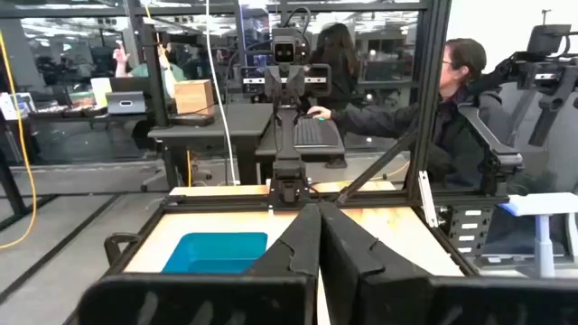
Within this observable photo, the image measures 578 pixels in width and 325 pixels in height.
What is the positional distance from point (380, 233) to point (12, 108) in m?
2.287

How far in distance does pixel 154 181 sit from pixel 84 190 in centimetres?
66.6

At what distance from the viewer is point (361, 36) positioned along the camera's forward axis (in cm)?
312.1

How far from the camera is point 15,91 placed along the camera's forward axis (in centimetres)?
182.6

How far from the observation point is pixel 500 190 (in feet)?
2.795

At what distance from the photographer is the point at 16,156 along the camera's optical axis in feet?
9.618

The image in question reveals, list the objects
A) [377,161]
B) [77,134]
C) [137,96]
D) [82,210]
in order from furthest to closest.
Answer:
1. [77,134]
2. [82,210]
3. [137,96]
4. [377,161]

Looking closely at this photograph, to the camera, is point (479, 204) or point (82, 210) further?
point (82, 210)

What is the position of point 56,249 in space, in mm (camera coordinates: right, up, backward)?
(-1650, -592, -2026)

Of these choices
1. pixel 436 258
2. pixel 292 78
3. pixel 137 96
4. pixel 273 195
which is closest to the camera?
pixel 292 78

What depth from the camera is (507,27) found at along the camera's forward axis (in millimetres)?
2540

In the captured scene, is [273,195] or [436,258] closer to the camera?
[436,258]

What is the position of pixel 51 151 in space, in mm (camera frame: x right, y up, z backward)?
(-2896, 169, -3477)

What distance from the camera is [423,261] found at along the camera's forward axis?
63.6 centimetres

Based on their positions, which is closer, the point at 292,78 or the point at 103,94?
the point at 292,78

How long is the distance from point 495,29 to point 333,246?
129.26 inches

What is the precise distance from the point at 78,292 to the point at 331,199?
1.701 meters

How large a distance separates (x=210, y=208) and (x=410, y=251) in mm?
544

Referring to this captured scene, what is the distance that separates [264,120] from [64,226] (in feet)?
6.803

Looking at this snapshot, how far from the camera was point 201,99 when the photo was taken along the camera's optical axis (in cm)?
131.5

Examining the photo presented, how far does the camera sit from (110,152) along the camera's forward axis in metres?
3.512

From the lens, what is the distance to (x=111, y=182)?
9.891ft

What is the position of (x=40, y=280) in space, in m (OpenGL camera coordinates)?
(-1.537, -0.703, -1.767)
